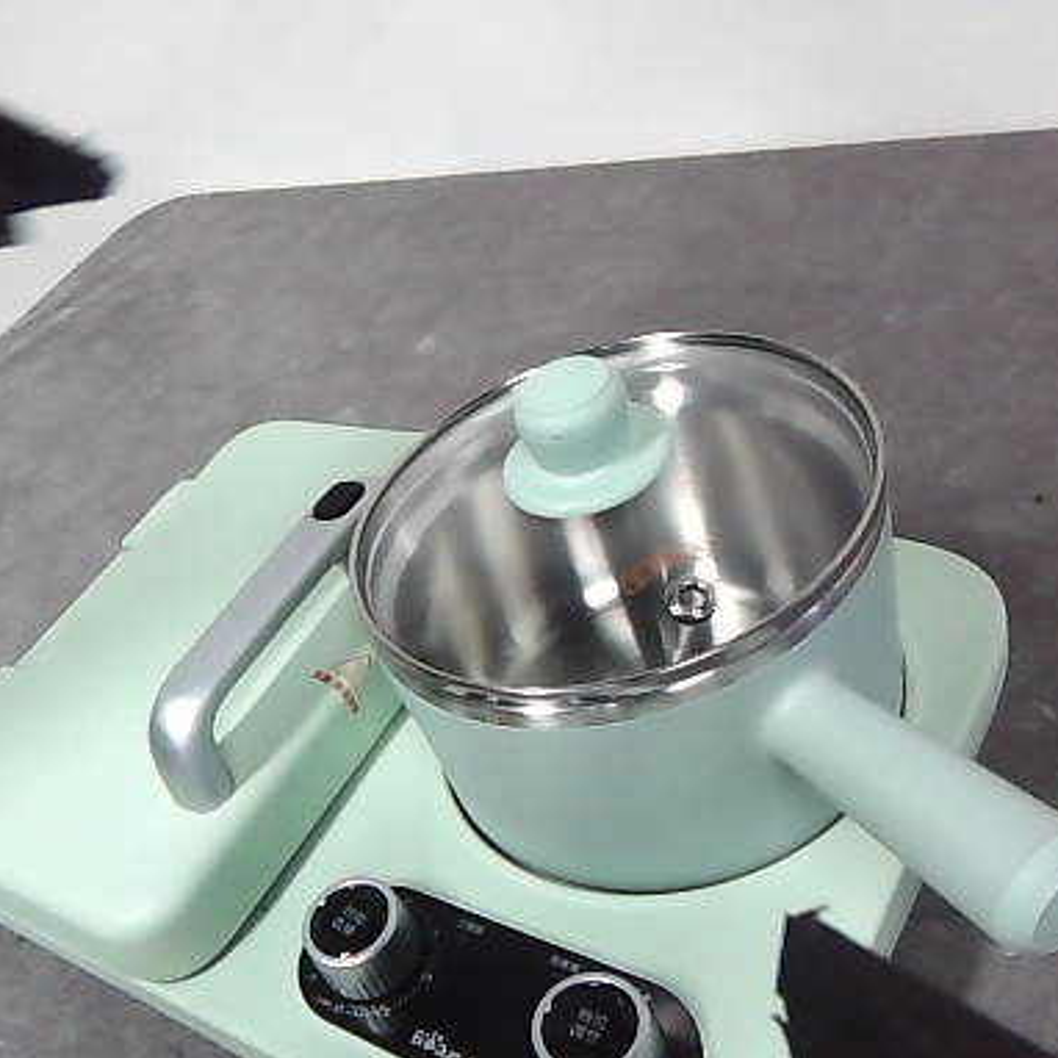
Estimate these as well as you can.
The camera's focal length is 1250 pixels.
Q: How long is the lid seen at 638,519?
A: 0.155 metres
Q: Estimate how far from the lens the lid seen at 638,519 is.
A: 0.369 metres
